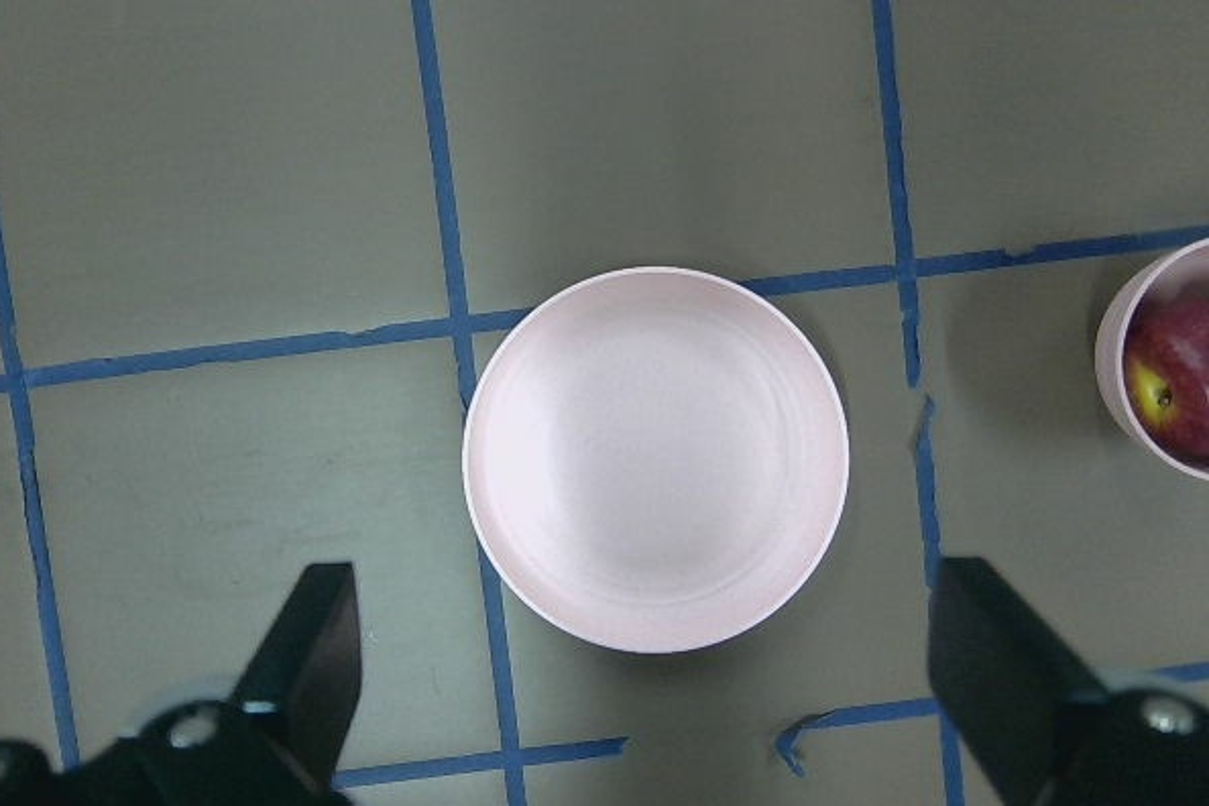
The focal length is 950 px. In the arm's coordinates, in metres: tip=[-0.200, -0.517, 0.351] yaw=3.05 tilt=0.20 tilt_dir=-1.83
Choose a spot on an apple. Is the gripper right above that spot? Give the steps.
Apple: pixel (1165, 349)
Going straight down, the gripper lands at: (591, 420)
Gap right in the picture ≈ 0.276 m
Gap up in the picture ≈ 0.033 m
Picture right, in the arm's axes = (cos(yaw), sin(yaw)) = (cos(3.05), sin(3.05)) = (-0.996, 0.091)
Picture up, in the arm's axes = (-sin(yaw), cos(yaw)) = (-0.091, -0.996)
Move = gap right * picture right + gap up * picture up = 0.276 * (-0.996, 0.091) + 0.033 * (-0.091, -0.996) = (-0.278, -0.008) m
Goal = tip + move = (-0.200, -0.517) + (-0.278, -0.008) = (-0.478, -0.525) m
Distance to move = sqrt((-0.278)^2 + (-0.008)^2) = 0.278 m
Lined up (within 0.02 m)? 0.278 >= 0.02, so no
